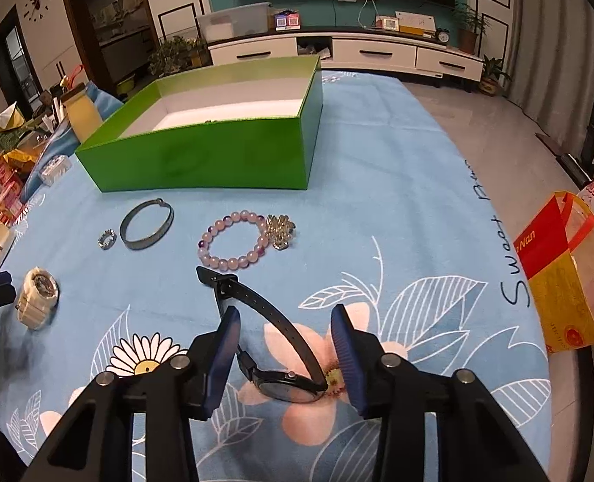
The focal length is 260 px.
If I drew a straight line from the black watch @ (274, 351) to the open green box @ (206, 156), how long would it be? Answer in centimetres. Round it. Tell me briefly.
approx 17 cm
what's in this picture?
Two dark gripper fingers are over a table with a blue floral cloth, where watches, a beaded bracelet, a dark bangle and a ring lie in front of an open green box.
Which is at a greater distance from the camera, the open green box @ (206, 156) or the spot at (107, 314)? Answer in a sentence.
The open green box @ (206, 156) is further.
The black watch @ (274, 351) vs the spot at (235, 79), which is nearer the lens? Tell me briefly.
The black watch @ (274, 351), I think.
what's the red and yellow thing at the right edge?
a shopping bag
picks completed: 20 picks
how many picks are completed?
20 picks have been completed.
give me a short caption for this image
A gripper reaches toward small accessories on a blue floral tablecloth.
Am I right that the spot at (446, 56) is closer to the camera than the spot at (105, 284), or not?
no
